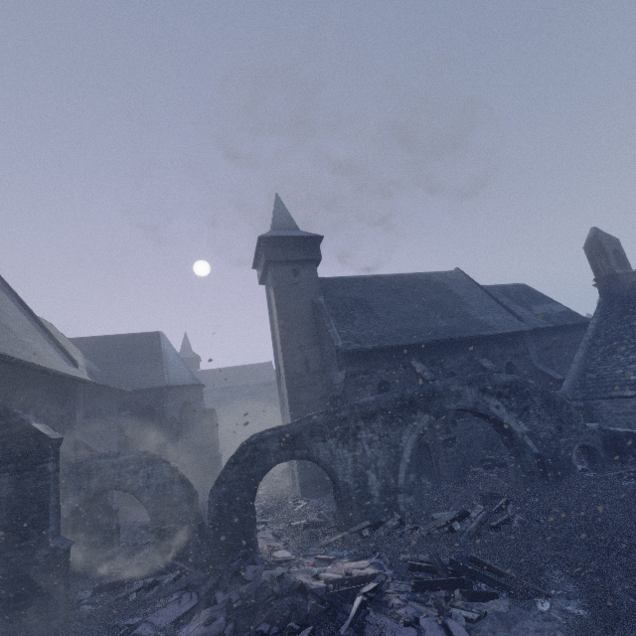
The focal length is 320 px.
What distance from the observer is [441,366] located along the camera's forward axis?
1827cm

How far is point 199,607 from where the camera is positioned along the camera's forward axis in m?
8.02

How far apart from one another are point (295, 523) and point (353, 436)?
166 inches

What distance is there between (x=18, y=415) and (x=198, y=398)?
15.1m

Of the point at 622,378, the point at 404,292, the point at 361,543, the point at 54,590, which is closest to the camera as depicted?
the point at 54,590

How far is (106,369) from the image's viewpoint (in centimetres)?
2208

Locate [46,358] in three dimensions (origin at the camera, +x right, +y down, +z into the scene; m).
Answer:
(-9.68, 1.43, 11.32)

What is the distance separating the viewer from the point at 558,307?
78.5 feet

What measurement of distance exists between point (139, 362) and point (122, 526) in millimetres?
10452

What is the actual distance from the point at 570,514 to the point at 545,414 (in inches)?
194

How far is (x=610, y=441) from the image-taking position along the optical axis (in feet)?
44.8

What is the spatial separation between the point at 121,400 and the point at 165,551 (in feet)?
42.7

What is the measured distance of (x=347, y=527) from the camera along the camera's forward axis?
1096 centimetres

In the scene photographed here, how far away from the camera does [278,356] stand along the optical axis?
64.8 feet

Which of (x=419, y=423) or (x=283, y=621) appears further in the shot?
(x=419, y=423)

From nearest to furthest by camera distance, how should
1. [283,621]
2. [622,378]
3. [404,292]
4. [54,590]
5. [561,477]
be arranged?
[283,621], [54,590], [561,477], [622,378], [404,292]

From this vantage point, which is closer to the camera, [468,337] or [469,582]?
[469,582]

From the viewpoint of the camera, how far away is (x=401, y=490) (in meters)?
11.7

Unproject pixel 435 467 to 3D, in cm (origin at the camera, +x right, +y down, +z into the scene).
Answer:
(602, 764, 1625)

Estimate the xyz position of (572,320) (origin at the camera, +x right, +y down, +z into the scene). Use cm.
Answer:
(1786, 17, 2228)

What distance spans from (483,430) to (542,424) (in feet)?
15.4

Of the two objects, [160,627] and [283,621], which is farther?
[160,627]

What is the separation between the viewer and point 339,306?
20.1 m
